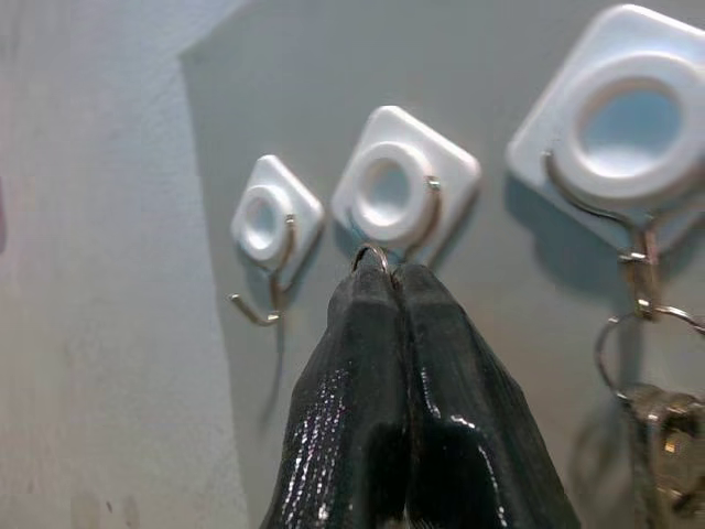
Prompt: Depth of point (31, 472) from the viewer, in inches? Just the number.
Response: 18.1

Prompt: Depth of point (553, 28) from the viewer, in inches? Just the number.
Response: 3.8

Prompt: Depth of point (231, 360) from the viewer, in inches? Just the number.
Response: 7.7

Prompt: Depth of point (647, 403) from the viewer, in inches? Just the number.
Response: 3.0

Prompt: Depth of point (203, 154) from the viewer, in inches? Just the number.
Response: 8.0

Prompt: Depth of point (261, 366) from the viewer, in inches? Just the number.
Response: 7.1

